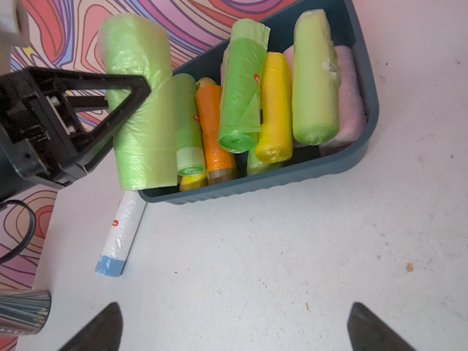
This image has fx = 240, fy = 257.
- Is the crowded teal storage box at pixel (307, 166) positioned to the left or right of the gripper in this frame?
- right
- Along the gripper's forward direction, how far do the fingertips have left to the pale green roll at pixel (316, 77)? A rough figure will do.
- about 22 cm
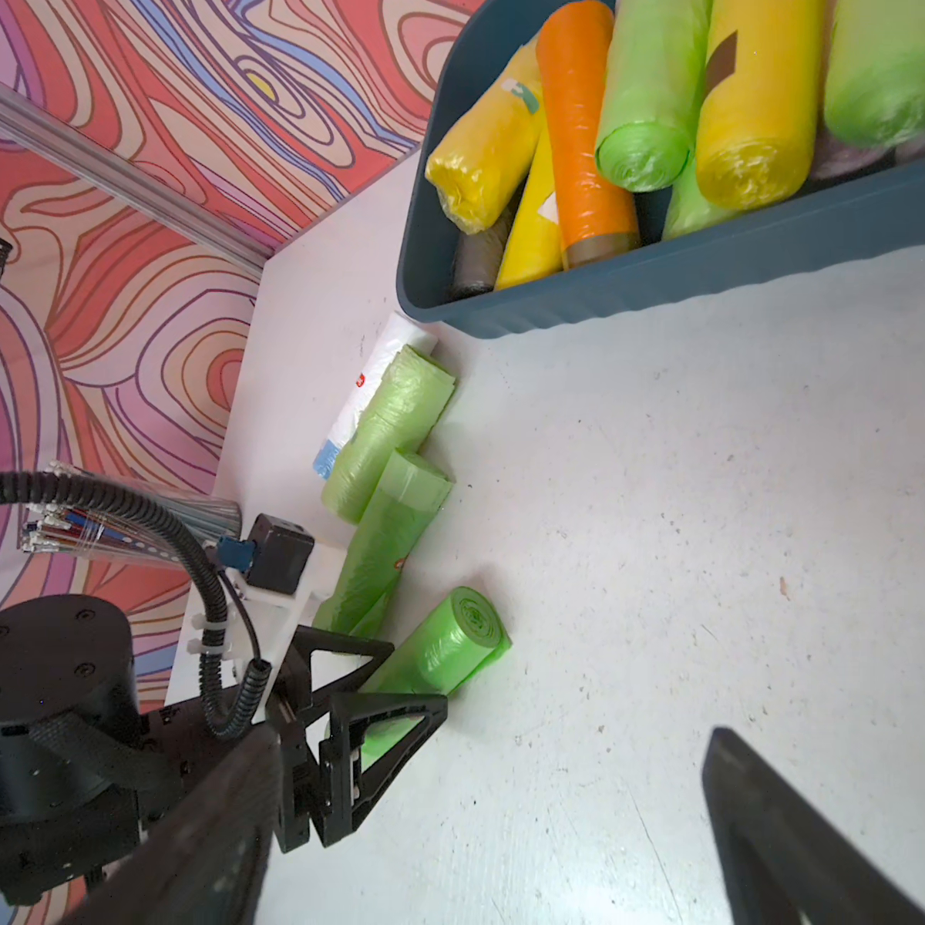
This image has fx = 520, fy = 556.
- Is the paler green roll at pixel (404, 409) positioned to the left or right of the gripper in this frame?
- left
- Along the gripper's forward direction, how far do the fingertips have left to the orange roll at pixel (594, 206)? A rough figure will do.
- about 26 cm
